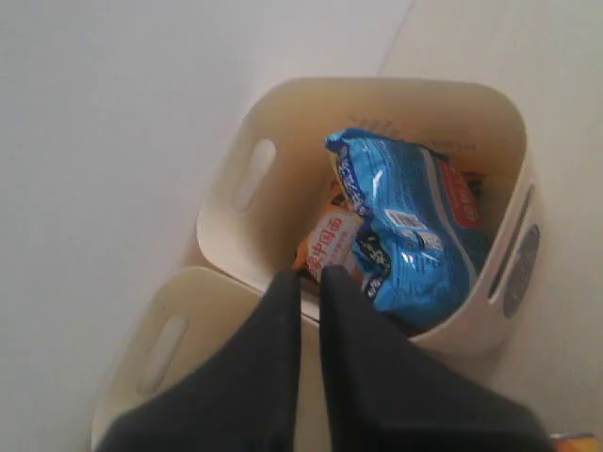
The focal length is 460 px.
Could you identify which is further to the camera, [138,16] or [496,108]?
[138,16]

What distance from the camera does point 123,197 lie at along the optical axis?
0.370m

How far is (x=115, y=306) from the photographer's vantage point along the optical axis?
0.386m

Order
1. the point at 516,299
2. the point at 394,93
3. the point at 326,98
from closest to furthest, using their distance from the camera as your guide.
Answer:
the point at 516,299 → the point at 394,93 → the point at 326,98

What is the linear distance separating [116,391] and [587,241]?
395mm

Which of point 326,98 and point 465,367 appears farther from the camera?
point 326,98

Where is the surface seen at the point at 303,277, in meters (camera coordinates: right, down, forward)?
(0.004, 0.069, 0.445)

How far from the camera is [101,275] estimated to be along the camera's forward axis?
0.371 meters

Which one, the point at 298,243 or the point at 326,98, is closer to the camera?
the point at 326,98

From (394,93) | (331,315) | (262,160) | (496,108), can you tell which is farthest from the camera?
(262,160)

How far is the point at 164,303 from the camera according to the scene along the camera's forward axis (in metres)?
0.404

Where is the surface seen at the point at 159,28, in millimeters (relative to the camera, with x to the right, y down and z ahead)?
(-108, -136, 360)

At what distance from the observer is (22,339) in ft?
1.091

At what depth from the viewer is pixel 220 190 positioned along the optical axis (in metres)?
0.432

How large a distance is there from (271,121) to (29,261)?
0.238 metres

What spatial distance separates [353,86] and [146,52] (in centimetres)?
16.7

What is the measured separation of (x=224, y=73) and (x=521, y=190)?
26.5 centimetres

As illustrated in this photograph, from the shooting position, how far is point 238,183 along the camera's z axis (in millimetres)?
448

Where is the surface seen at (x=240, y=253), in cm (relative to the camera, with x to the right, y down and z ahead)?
(-5.6, 4.6, 43.7)

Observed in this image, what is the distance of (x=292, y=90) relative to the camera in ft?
1.420

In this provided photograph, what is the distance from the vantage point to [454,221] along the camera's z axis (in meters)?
0.343

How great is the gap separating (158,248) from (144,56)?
15.8 cm

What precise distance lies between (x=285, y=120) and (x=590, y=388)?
0.329m
